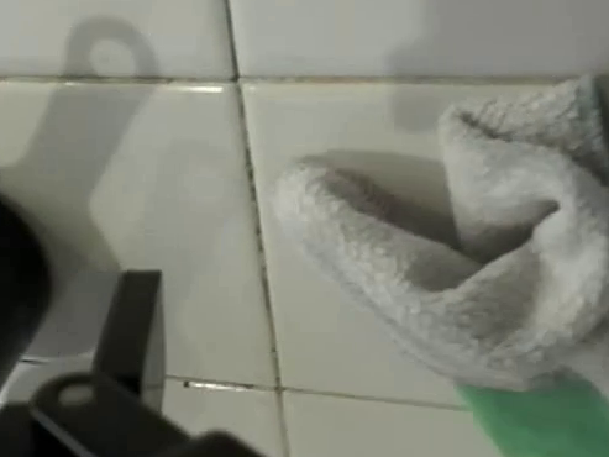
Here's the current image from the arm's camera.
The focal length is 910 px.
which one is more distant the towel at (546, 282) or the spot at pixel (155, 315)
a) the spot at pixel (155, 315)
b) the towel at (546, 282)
b
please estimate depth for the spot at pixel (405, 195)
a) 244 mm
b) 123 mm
a
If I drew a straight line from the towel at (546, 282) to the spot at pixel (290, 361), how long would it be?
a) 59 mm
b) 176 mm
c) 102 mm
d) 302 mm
c
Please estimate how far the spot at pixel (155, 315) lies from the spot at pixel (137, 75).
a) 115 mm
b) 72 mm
a
